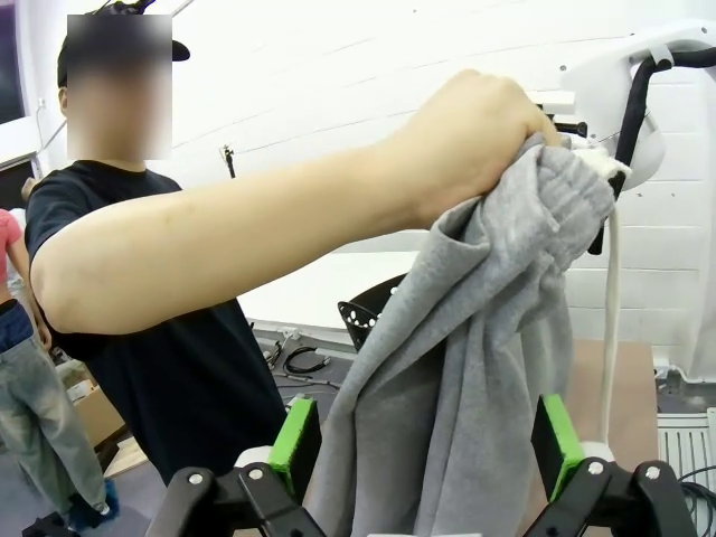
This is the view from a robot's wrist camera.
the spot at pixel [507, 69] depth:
1.49m
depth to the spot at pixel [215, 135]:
2.41m
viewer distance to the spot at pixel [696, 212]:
1.23m
